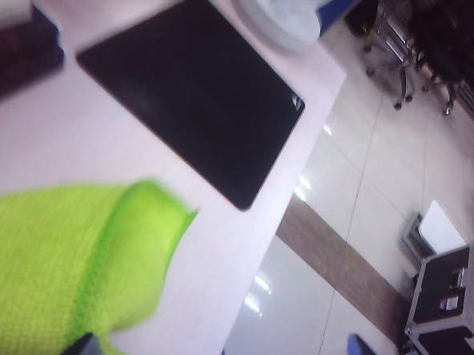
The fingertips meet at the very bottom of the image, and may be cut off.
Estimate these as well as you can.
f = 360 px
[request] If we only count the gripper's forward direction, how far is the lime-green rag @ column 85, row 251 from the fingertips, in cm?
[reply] 17.6 centimetres
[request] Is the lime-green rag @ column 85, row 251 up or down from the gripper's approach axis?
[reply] Down
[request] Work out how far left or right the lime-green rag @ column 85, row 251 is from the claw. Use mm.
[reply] Left: 135 millimetres
